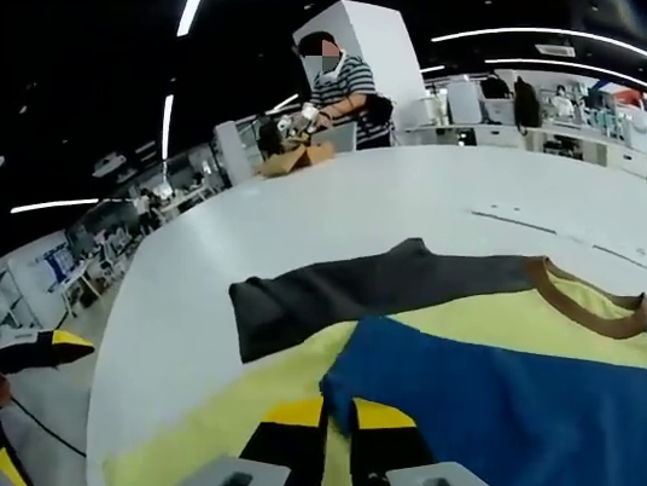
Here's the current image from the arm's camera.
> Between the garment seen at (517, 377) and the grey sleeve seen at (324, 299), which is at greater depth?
grey sleeve
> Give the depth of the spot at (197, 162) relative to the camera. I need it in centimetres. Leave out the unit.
491.5
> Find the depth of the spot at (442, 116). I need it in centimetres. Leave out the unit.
212.7
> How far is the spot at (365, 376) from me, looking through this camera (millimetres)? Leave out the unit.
130
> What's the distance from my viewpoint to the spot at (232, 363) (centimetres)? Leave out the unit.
18.3
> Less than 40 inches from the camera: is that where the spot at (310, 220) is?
yes
